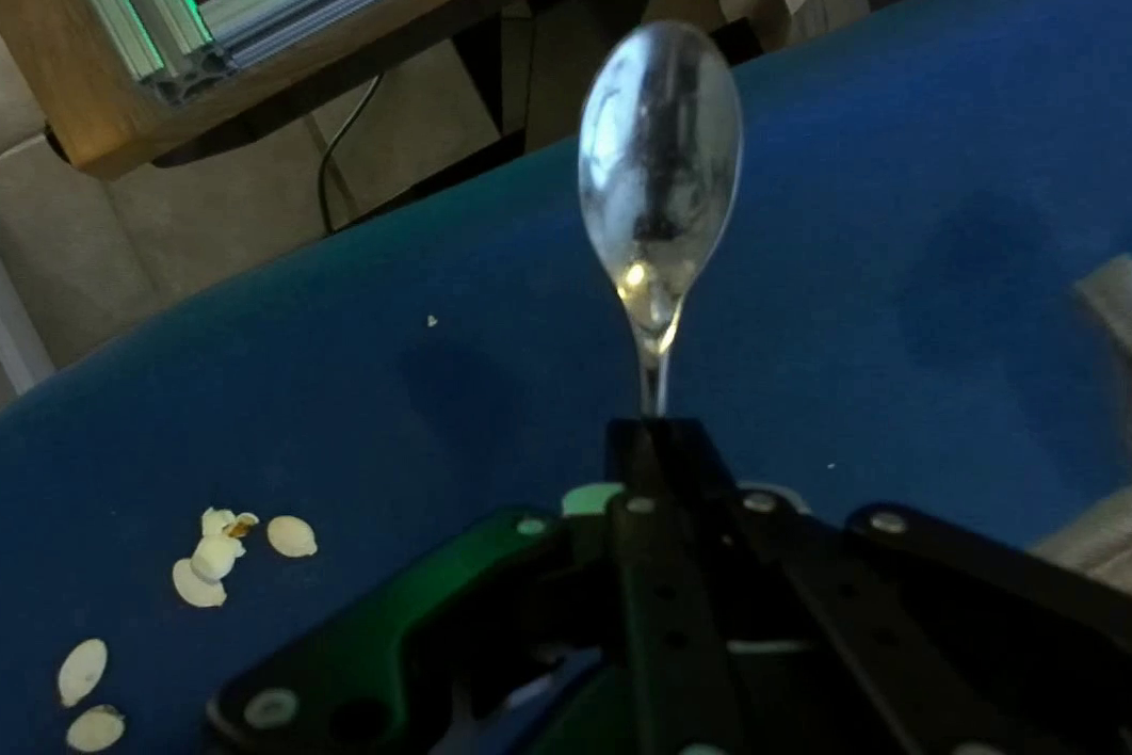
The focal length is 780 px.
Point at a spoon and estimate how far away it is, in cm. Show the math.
Pixel: (660, 159)
Edges: (582, 217), (730, 217)
Size in pixels = 730 - 582 = 148 px
True size: about 3.2 cm
Distance = focal length * true size / size in pixels = 780 * 3.2 / 148 = 16.9 cm
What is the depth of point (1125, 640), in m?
0.10
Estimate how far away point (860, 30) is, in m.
0.28
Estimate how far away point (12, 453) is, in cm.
26.6
